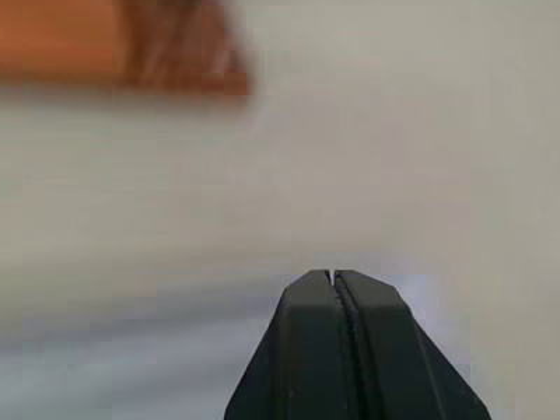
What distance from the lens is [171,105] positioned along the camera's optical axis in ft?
0.676

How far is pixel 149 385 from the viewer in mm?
140

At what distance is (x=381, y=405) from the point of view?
6.0 centimetres

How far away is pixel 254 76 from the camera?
0.765 feet

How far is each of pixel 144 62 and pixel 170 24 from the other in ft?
0.090

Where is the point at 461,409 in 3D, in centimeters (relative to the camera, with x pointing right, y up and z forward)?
(2.1, -2.3, 6.2)

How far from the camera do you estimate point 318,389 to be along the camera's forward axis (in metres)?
0.063

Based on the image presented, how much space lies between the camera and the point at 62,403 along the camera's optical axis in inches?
5.13

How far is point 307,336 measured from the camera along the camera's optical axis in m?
0.070

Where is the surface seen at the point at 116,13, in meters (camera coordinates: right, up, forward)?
(-0.062, 0.075, 0.217)

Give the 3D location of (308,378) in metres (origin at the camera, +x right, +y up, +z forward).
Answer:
(0.003, -0.020, 0.064)

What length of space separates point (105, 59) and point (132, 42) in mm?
15

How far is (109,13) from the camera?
0.215 meters

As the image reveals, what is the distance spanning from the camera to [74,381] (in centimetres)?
13.4
